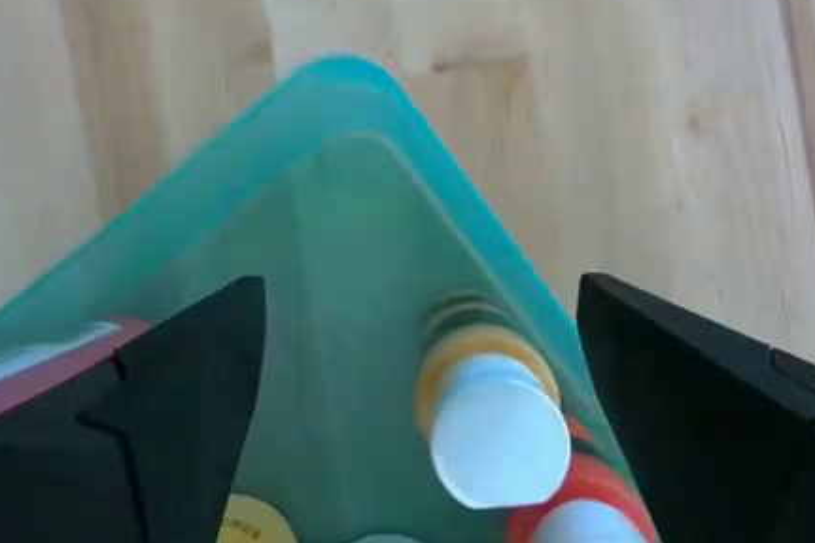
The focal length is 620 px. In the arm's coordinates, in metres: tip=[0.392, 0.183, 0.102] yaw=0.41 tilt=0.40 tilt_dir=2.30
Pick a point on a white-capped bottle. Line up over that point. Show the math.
White-capped bottle: at (502, 430)
Where the gripper would land: (450, 260)
Offset right in the picture ≈ 0.012 m
Offset up in the picture ≈ -0.025 m
Picture right, in the arm's axes = (cos(yaw), sin(yaw)) = (cos(0.41), sin(0.41)) = (0.917, 0.399)
Picture up, in the arm's axes = (-sin(yaw), cos(yaw)) = (-0.399, 0.917)
Move = offset right * picture right + offset up * picture up = 0.012 * (0.917, 0.399) + (-0.025) * (-0.399, 0.917) = (0.021, -0.018) m
New position = tip + move = (0.392, 0.183) + (0.021, -0.018) = (0.413, 0.165) m
Length of the move = sqrt(0.021^2 + (-0.018)^2) = 0.028 m
Lined up to begin with (within 0.02 m)? 0.028 >= 0.02, so no
